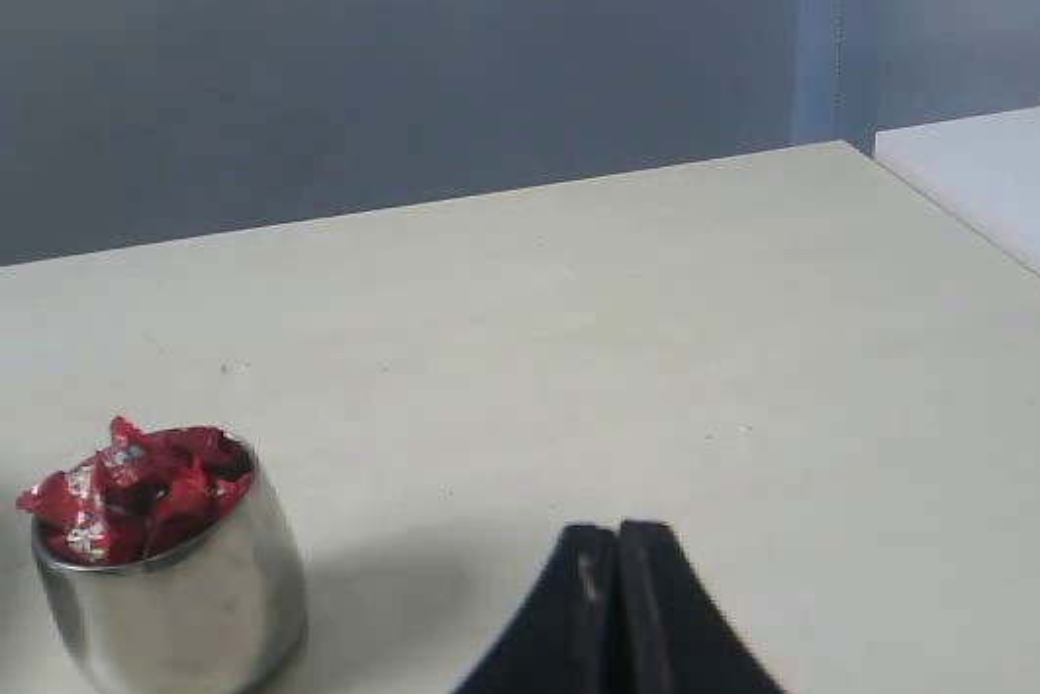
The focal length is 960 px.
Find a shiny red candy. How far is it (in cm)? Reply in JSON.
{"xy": [141, 496], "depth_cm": 30.4}
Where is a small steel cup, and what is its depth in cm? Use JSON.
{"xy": [177, 630], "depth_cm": 30.3}
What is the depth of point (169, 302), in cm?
57.7
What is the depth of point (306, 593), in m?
0.363
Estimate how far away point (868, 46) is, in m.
0.862
